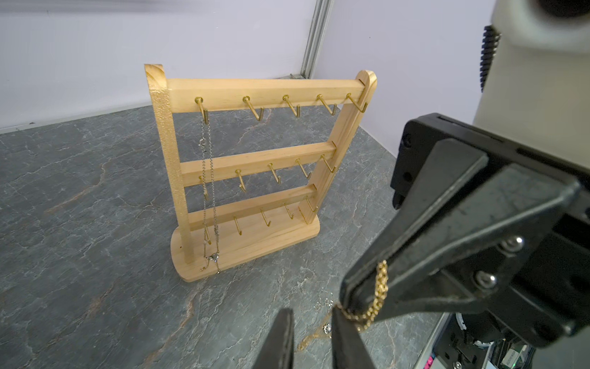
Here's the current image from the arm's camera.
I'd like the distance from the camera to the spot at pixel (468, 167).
8.3 centimeters.
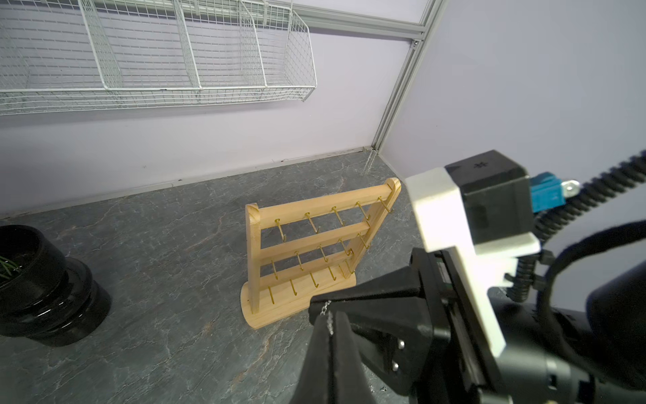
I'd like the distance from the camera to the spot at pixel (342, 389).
6.1 centimeters.
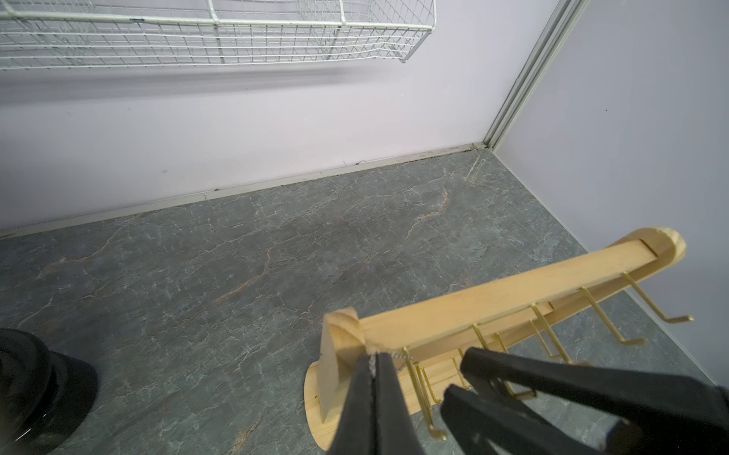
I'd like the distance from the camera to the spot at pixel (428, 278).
44.8 centimeters.
